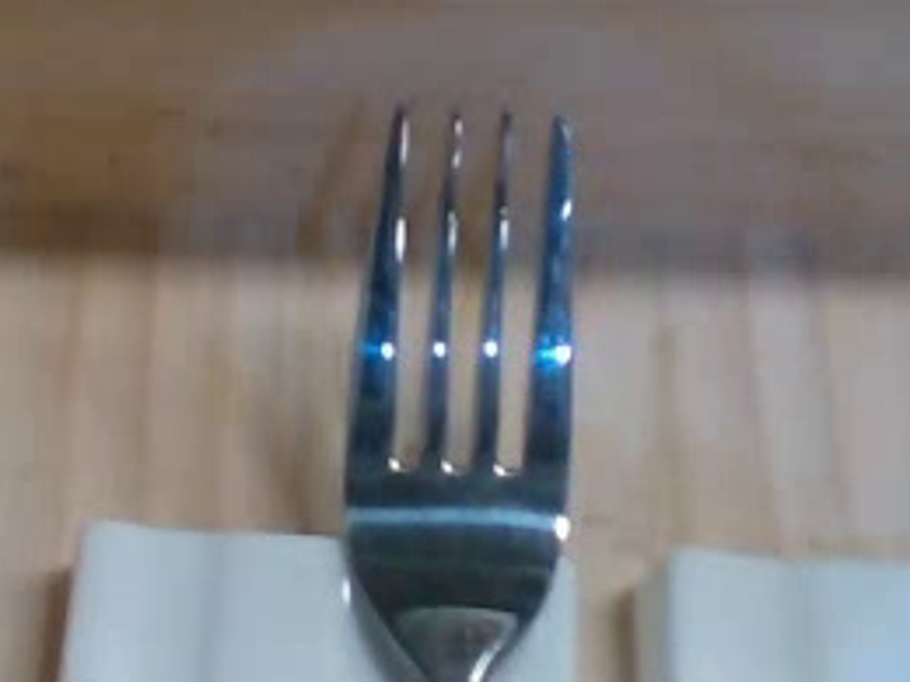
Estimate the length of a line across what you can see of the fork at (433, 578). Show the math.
True span ~ 2.8 cm
Edge pixels: (351, 577), (547, 581)
Span in the image = sqrt((547 - 351)**2 + (581 - 577)**2) = 196 px
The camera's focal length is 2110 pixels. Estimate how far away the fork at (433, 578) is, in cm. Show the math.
Distance = focal length * true span / span in the image = 2110 * 2.8 / 196 = 30.1 cm
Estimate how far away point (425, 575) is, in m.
0.30
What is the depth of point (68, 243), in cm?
34.6
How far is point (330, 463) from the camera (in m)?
0.33
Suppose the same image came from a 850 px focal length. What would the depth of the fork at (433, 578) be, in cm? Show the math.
Distance = focal length * true span / span in the image = 850 * 2.8 / 196 = 12.1 cm
